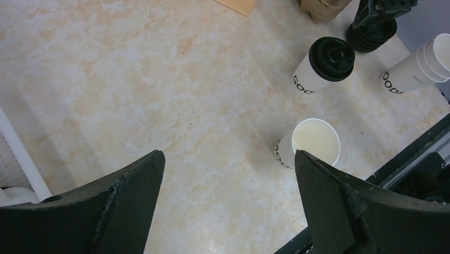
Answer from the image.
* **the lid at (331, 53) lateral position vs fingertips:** 18.6 centimetres to the right.
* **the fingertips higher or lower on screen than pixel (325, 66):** Lower.
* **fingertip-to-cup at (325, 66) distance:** 33.3 centimetres.
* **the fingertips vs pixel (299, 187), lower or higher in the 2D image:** Higher.
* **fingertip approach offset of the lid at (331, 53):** 28.8 centimetres.
